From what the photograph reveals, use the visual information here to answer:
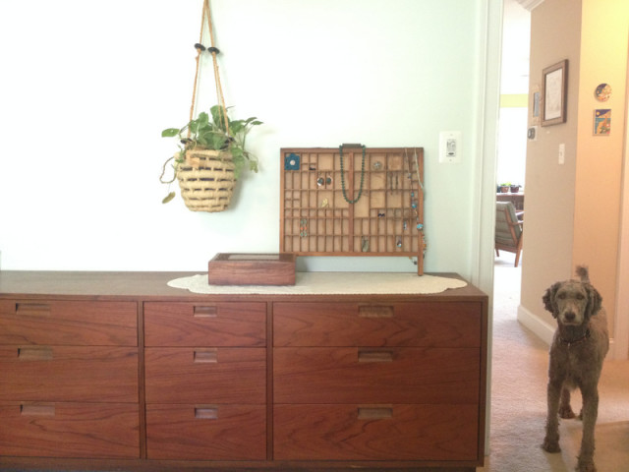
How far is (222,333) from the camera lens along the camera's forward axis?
192 centimetres

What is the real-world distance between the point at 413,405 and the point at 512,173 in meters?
9.09

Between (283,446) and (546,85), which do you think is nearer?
(283,446)

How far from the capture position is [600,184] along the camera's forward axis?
341 cm

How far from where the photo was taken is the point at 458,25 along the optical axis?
2.22 metres

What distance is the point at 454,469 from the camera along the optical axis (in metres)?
2.02

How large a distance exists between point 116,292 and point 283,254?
0.62 metres

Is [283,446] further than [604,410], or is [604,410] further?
[604,410]

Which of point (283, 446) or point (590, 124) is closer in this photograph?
point (283, 446)

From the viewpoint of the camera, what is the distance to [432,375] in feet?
6.32

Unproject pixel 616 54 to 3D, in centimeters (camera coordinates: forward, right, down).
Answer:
(336, 178, -107)

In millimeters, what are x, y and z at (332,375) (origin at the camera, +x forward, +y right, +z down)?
(1923, 61, 470)

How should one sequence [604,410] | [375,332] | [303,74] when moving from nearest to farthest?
[375,332], [303,74], [604,410]

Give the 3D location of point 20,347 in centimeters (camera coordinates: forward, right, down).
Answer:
(195, -101, 38)

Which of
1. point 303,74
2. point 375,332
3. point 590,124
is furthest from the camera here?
point 590,124

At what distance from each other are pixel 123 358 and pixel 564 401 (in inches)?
79.2

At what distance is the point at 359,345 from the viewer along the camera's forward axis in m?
1.92

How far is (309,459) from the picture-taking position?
6.40ft

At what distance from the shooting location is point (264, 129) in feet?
7.45

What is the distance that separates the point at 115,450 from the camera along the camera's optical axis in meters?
1.96

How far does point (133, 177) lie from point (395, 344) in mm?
1235

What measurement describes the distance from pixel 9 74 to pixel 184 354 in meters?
1.35

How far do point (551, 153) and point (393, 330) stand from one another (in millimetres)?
2413
